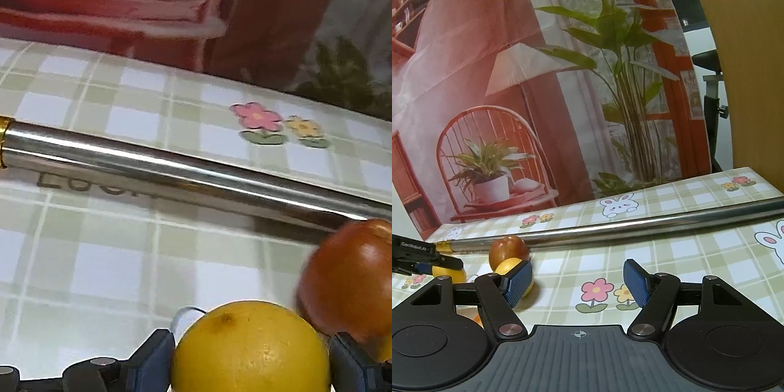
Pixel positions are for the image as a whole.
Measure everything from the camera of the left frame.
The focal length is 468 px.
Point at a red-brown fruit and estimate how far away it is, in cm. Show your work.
Pixel: (355, 284)
Edges: (330, 335), (387, 221)
Size in the image = sqrt((387 - 330)^2 + (335 - 221)^2) = 127 px
Real size: about 6.5 cm
Distance from the camera = focal length * real size / size in the image = 468 * 6.5 / 127 = 24.0 cm
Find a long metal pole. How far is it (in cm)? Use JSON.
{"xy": [259, 190], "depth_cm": 26.5}
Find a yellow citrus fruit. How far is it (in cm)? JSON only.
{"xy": [252, 380], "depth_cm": 11.8}
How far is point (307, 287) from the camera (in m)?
0.238
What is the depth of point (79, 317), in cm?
20.7
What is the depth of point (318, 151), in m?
0.351
